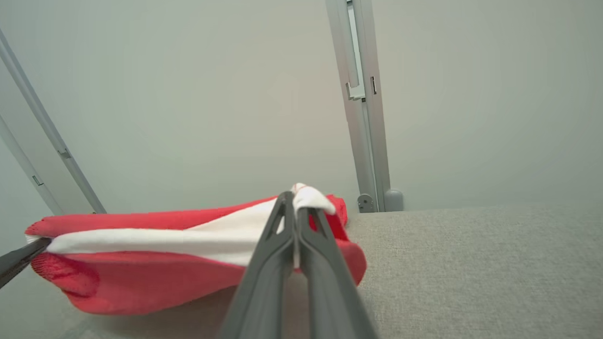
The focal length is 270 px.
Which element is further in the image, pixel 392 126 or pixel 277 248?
pixel 392 126

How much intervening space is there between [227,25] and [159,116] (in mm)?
326

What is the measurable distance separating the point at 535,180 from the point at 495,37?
29.2 cm

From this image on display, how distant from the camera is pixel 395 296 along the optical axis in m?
0.233

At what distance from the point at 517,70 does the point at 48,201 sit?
1.323m

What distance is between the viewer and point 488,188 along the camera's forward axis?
1.905 ft

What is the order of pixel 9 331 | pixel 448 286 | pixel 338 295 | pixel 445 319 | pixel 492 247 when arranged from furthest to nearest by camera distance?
pixel 9 331 → pixel 492 247 → pixel 448 286 → pixel 445 319 → pixel 338 295

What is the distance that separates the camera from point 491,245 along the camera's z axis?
0.878ft

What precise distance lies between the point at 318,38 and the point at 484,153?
1.332 feet

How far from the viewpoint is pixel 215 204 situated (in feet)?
2.671

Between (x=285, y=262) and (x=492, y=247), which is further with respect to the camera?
(x=492, y=247)

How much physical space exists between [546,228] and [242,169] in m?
0.613

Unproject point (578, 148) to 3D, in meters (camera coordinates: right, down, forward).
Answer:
(0.515, -0.039, 0.503)

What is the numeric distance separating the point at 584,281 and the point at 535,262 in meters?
0.033

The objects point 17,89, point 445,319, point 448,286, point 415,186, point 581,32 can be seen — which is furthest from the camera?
point 17,89

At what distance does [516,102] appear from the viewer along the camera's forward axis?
502mm

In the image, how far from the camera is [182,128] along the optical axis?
72.5cm

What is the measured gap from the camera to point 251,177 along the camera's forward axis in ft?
2.398

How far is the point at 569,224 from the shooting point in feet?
0.902

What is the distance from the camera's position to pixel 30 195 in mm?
794

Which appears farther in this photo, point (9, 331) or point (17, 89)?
point (17, 89)

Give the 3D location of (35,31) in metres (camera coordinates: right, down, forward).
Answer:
(-0.783, -0.409, 0.723)

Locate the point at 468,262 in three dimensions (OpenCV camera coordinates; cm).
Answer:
(15.6, 8.6, 25.2)
